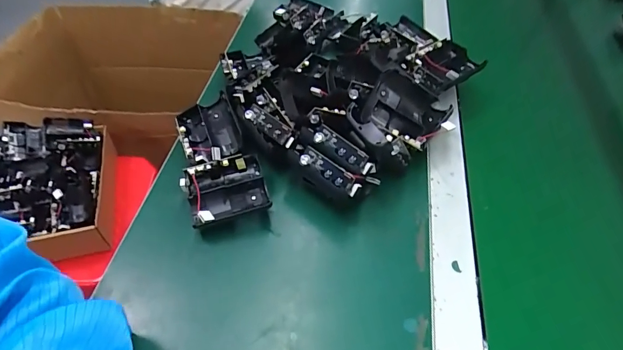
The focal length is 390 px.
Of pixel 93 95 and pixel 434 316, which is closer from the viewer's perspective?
pixel 434 316

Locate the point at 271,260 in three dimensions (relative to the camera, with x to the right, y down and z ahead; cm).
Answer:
(-3.8, 8.1, 36.9)

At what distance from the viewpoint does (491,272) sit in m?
0.388

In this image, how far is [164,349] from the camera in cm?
32.2

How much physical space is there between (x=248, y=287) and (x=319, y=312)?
0.068 metres

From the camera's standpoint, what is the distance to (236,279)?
359 millimetres

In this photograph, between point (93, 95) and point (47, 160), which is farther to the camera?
point (93, 95)

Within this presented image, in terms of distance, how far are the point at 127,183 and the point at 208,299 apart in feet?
1.889

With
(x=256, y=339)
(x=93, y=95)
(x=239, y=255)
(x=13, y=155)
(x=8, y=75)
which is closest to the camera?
(x=256, y=339)

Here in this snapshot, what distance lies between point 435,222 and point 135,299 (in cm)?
29.8

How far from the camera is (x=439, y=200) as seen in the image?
1.390ft

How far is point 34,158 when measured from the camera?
65.6cm

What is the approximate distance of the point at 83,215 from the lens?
2.029 ft

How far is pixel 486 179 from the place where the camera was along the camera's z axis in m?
0.440

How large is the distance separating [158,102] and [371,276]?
110.1cm

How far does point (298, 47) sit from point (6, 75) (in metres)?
0.936

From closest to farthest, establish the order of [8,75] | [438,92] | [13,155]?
[438,92] → [13,155] → [8,75]

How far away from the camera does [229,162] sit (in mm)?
404

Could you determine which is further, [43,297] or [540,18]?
[540,18]

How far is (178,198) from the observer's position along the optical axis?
40.1cm

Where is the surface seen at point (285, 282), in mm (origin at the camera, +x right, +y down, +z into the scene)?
(-24, 99, 358)

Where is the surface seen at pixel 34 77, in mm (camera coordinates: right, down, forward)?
(-903, -319, 1271)

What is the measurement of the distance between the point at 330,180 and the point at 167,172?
17.7 cm
